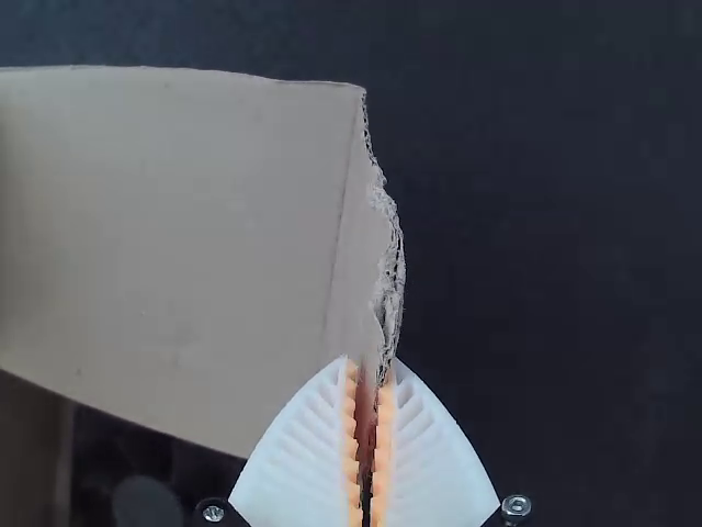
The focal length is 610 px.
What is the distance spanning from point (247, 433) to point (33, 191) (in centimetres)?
13.0

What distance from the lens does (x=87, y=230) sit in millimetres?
207

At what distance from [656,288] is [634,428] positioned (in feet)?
0.239

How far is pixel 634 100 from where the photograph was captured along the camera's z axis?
0.298 metres

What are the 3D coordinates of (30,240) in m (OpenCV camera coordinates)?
(-0.135, -0.015, 0.213)

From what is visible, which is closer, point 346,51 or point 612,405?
point 612,405

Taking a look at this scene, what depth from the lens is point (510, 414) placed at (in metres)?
0.275

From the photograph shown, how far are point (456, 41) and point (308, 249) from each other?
0.190m

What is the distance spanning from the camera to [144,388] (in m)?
0.203

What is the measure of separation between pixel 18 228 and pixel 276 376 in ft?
0.421

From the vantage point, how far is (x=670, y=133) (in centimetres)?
29.2

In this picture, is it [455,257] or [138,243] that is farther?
[455,257]

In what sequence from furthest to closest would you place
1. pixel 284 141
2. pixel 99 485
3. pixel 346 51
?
pixel 346 51, pixel 99 485, pixel 284 141

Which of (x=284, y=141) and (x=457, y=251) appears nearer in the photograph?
(x=284, y=141)

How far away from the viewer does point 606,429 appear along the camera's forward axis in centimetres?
26.7

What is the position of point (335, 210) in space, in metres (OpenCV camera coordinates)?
(-0.008, -0.021, 0.190)

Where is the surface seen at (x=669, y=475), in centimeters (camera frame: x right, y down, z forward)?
(16.1, 10.3, 25.7)

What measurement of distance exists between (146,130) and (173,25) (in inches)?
7.20

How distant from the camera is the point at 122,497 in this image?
0.848ft

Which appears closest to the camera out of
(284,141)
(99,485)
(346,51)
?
(284,141)

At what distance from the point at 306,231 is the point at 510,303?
132 mm

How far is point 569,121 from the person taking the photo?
0.300 metres

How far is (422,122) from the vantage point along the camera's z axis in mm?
309
